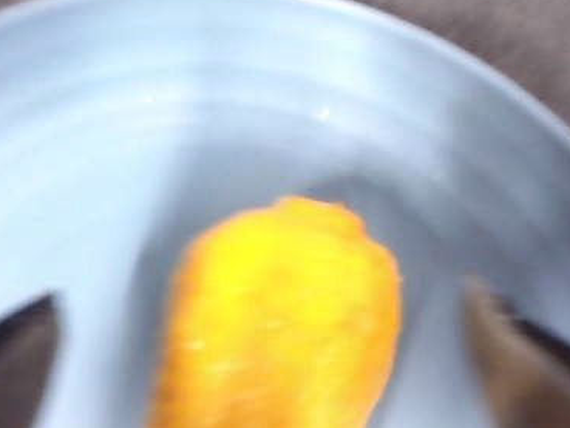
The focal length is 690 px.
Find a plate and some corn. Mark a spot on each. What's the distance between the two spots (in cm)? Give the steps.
Plate: pixel (147, 113), depth ≈ 15.0 cm
Corn: pixel (278, 376), depth ≈ 11.0 cm
Offset in the image plane ≈ 5.3 cm
Depth offset = 15.0 - 11.0 = 4.0 cm
Straight-line distance = √(offset in the image plane² + depth offset²) = √(5.3² + 4.0²) = 6.6 cm
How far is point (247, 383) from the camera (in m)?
0.110
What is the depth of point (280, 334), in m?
0.111
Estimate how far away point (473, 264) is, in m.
0.141
